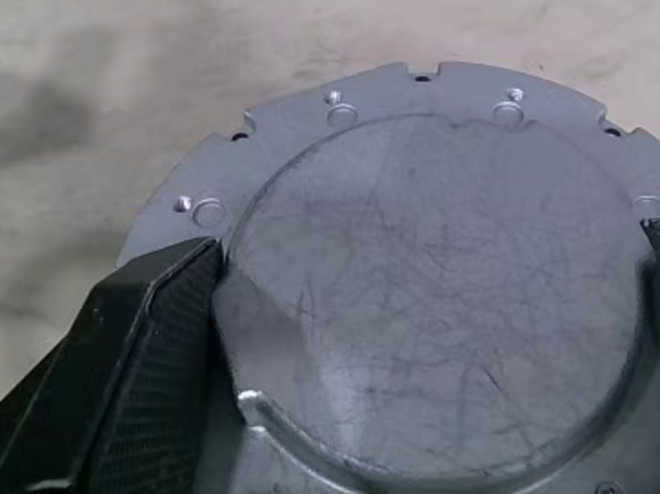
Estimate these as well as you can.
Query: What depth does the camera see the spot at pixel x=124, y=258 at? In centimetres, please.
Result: 10 centimetres
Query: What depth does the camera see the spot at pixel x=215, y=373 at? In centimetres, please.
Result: 10 centimetres
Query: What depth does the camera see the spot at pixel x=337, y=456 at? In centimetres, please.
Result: 8 centimetres
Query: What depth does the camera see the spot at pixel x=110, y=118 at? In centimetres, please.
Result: 16 centimetres
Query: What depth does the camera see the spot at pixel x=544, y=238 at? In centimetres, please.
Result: 10 centimetres
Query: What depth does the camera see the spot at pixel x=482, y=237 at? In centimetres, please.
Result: 10 centimetres
